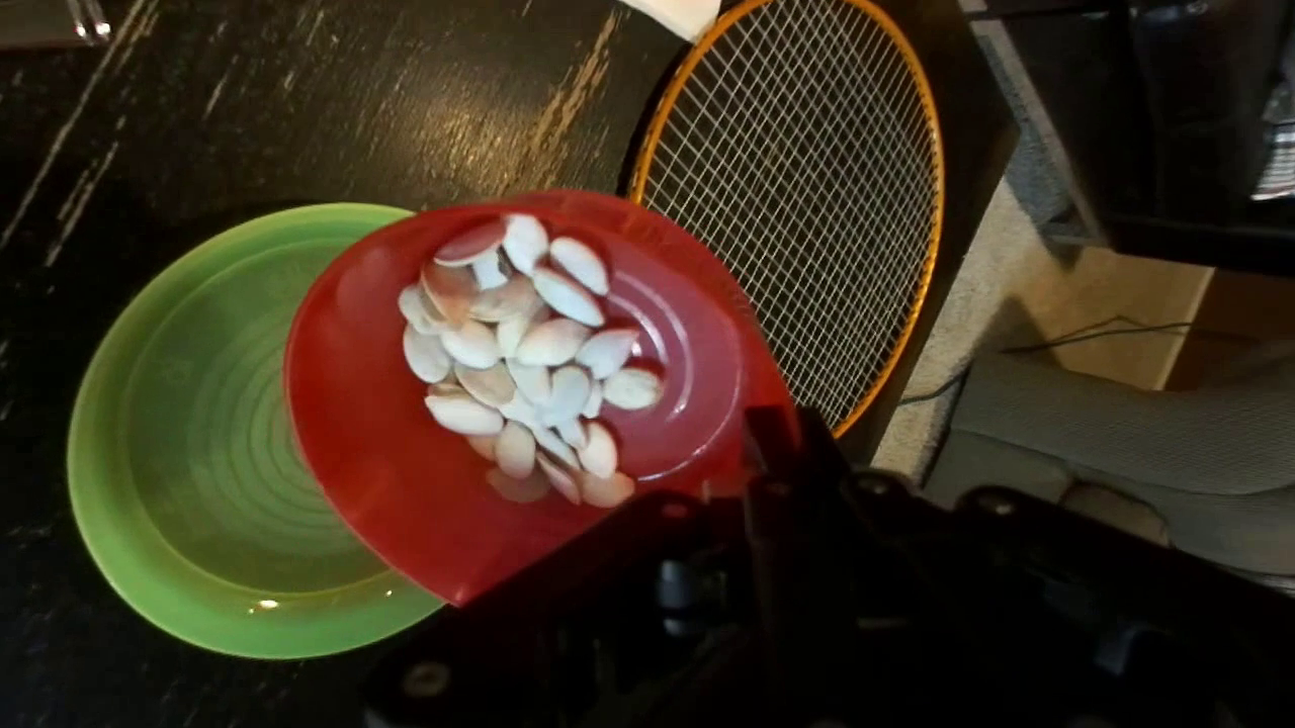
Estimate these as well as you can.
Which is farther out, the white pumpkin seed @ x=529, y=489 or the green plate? green plate
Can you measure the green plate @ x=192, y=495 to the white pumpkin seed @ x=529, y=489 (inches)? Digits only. 6.0
